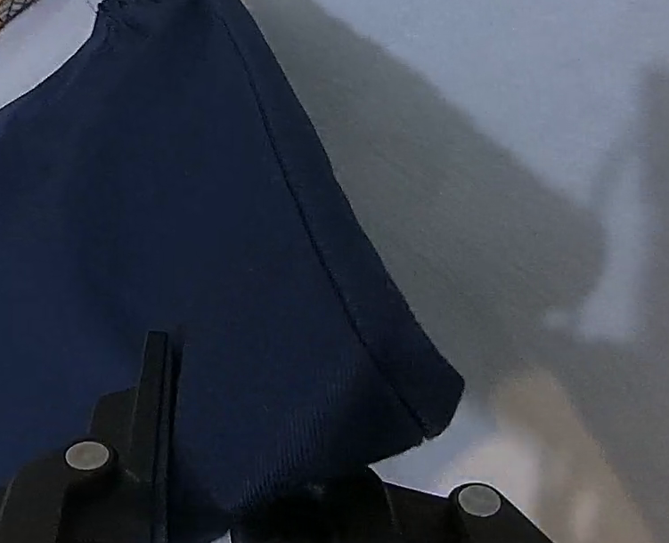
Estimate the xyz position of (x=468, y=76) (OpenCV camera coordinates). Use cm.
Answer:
(5.7, -7.6, 20.8)

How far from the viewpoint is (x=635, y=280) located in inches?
6.11

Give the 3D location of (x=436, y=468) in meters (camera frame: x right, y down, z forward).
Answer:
(0.034, 0.061, 0.162)

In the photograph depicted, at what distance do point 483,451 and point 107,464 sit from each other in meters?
0.122

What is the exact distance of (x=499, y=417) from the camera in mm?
160

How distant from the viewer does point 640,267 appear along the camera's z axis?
155 mm

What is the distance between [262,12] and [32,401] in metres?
0.235

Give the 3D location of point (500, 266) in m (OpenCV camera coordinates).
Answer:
(0.056, 0.000, 0.177)

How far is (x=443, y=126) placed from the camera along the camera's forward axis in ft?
0.672

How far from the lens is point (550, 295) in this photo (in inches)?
6.54

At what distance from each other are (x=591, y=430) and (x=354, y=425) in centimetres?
9.7

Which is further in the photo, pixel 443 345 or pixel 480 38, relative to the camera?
pixel 480 38

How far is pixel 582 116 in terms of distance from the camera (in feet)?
0.593

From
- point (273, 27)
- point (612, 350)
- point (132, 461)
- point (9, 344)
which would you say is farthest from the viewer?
point (273, 27)

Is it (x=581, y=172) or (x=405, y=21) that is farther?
(x=405, y=21)

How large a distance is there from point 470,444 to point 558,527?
0.130 feet

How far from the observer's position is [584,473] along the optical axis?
5.60 inches

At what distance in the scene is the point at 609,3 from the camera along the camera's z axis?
188 mm

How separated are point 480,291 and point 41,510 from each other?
0.148 metres

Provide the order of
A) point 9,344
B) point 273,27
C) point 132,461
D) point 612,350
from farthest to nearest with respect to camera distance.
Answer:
point 273,27 > point 9,344 > point 612,350 > point 132,461

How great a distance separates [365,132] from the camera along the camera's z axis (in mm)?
220

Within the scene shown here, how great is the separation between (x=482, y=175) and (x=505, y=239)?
1.02 inches

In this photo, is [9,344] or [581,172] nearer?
[581,172]
